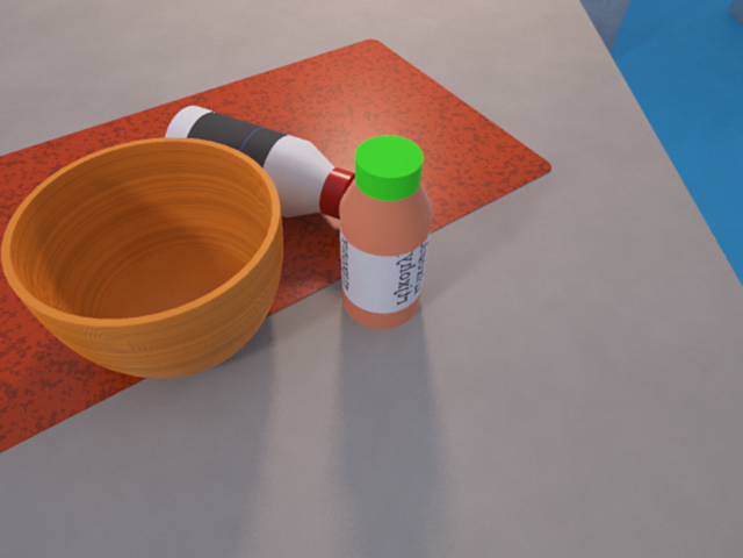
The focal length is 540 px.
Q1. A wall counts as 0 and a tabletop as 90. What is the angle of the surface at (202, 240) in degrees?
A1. 28

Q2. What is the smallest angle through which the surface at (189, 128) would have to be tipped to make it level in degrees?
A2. 23

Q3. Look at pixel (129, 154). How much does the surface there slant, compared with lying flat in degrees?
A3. 89

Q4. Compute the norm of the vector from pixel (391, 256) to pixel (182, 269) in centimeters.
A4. 14

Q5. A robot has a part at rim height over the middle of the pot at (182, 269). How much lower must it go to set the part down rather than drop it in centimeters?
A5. 7

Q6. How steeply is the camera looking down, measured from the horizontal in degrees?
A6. 50

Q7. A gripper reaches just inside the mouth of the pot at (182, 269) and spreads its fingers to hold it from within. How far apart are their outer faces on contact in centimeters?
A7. 12

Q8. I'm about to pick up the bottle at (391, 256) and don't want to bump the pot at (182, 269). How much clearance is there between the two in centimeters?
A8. 3

